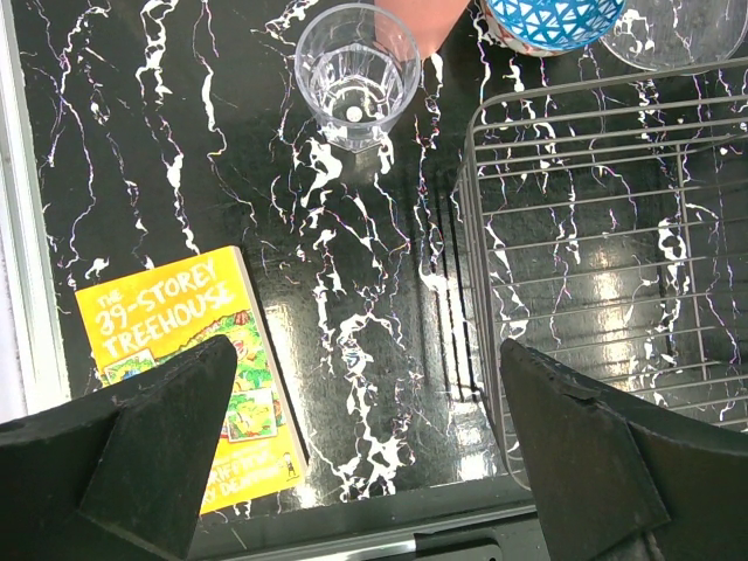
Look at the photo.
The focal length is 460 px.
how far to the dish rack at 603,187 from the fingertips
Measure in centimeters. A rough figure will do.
Roughly 34 centimeters.

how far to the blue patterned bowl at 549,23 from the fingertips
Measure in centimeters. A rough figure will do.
Roughly 37 centimeters.

